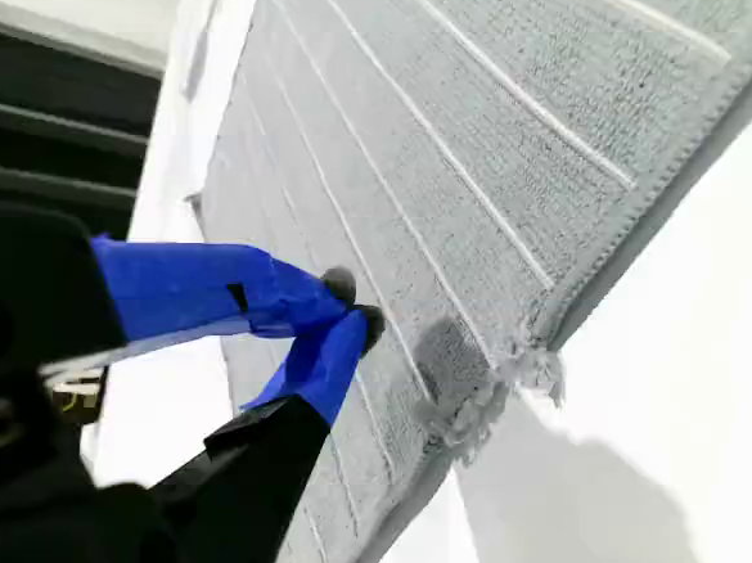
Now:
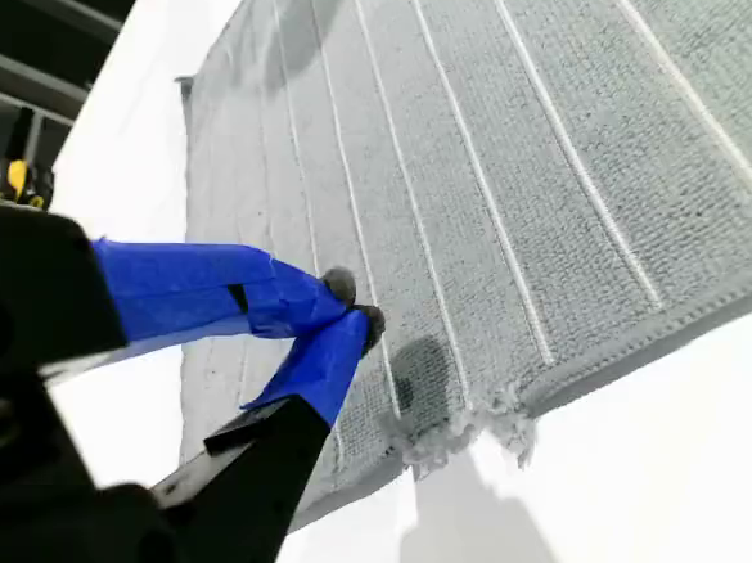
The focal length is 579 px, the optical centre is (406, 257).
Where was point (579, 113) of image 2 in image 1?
[512, 53]
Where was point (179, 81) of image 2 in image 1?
[189, 200]
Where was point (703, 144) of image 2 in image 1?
[626, 23]
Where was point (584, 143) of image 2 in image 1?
[523, 75]
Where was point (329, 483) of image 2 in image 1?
[388, 501]
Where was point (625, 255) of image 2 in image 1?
[588, 154]
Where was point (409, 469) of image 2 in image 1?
[457, 458]
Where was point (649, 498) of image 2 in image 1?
[685, 376]
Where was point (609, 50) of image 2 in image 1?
out of view
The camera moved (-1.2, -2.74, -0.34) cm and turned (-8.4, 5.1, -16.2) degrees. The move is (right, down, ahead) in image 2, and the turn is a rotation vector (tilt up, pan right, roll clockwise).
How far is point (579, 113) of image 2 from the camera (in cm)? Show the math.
Same point in image 1: (512, 53)
Lens distortion: small
With the camera's turn undone = (512, 53) rotated by (8.4, -5.1, 16.2) degrees = (532, -10)
Parallax in y = -10 - 113 = -123 px
Pixels from centre = -10 - 257 = -267 px
Depth = (focal length · move down - pixels from centre · move ahead) / parallax = (579 · (-2.74) - (-267) · (-0.34)) / (-123) = (-1586.46 - 90.78) / (-123) = -1677.24 / (-123) = 13.6 cm
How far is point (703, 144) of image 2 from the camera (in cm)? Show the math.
Same point in image 1: (626, 23)
Lens distortion: small
With the camera's turn undone = (626, 23) rotated by (8.4, -5.1, 16.2) degrees = (651, -3)
Parallax in y = -3 - 144 = -147 px
Pixels from centre = -3 - 257 = -260 px
Depth = (focal length · move down - pixels from centre · move ahead) / parallax = (579 · (-2.74) - (-260) · (-0.34)) / (-147) = (-1586.46 - 88.4) / (-147) = -1674.86 / (-147) = 11.4 cm
